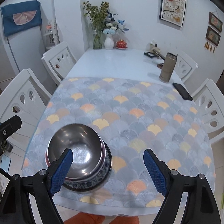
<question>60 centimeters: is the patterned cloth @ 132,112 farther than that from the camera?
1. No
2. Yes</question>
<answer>1</answer>
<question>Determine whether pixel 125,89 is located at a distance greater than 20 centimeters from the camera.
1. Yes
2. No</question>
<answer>1</answer>
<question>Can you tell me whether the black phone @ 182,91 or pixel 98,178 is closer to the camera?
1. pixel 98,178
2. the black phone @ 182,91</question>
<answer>1</answer>
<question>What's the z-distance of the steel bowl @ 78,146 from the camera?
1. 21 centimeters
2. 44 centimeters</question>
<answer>1</answer>
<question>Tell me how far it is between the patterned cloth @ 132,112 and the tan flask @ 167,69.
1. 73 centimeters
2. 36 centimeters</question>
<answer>2</answer>
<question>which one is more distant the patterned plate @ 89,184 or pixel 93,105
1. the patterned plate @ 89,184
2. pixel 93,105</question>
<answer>2</answer>
